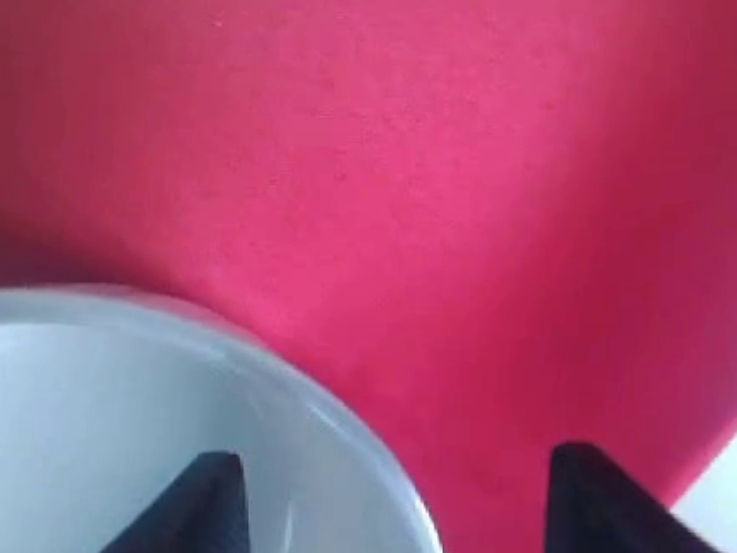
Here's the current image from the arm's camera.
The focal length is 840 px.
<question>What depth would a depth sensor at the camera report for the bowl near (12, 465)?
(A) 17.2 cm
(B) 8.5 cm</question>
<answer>A</answer>
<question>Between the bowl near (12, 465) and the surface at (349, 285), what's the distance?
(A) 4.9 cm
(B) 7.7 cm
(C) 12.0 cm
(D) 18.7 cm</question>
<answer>B</answer>
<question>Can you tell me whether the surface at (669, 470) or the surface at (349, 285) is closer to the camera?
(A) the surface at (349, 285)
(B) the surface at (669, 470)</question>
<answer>A</answer>
